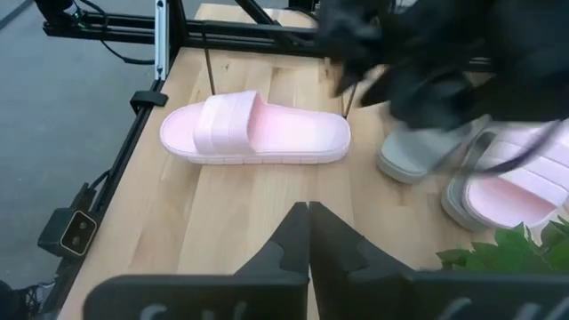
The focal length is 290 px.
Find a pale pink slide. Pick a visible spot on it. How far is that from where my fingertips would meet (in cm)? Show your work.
Where the fingertips would meet: pixel (310, 211), depth ≈ 10.9 cm
Pale pink slide: pixel (232, 129), depth ≈ 34.7 cm
Ahead = object depth - fingertip depth = 34.7 - 10.9 = 23.8 cm
Right of the fingertips ≈ -7.1 cm
Down from the fingertips ≈ -5.9 cm
Straight-line distance = √(ahead² + right² + down²) = √(23.8² + (-7.1)² + (-5.9)²) = 25.5 cm
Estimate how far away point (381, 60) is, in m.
0.261
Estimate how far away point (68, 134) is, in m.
1.503
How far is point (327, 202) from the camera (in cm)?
36.4
